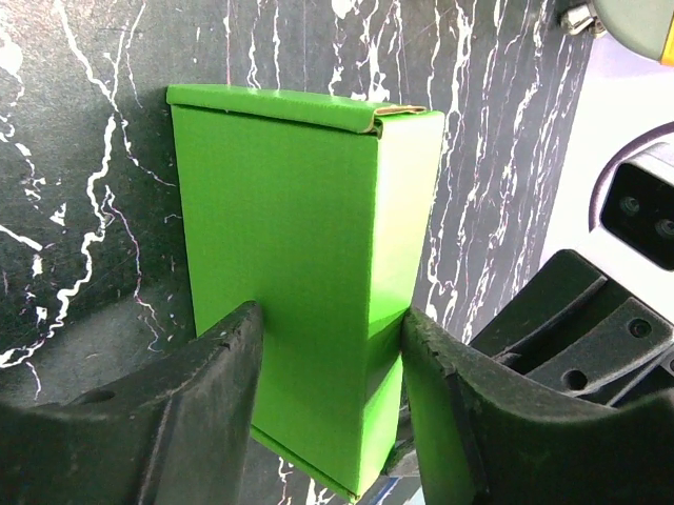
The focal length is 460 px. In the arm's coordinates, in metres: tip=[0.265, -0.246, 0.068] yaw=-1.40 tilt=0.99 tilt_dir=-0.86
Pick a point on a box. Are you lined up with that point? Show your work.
Box: at (309, 167)
Spot straight below the gripper: (216, 264)
Gap right in the picture: about -0.013 m, after correcting for the viewing angle (in raw pixels, the point is right of the landing spot)
Gap up in the picture: about 0.050 m
Picture right, in the arm's axes = (cos(yaw), sin(yaw)) = (cos(-1.40), sin(-1.40)) = (0.170, -0.985)
Picture up, in the arm's axes = (-sin(yaw), cos(yaw)) = (0.985, 0.170)
Move = gap right * picture right + gap up * picture up = -0.013 * (0.170, -0.985) + 0.050 * (0.985, 0.170) = (0.047, 0.021) m
Target = tip + move = (0.265, -0.246) + (0.047, 0.021) = (0.312, -0.225) m
Distance to move = sqrt(0.047^2 + 0.021^2) = 0.051 m
Lined up (within 0.02 m)? 0.051 >= 0.02, so no
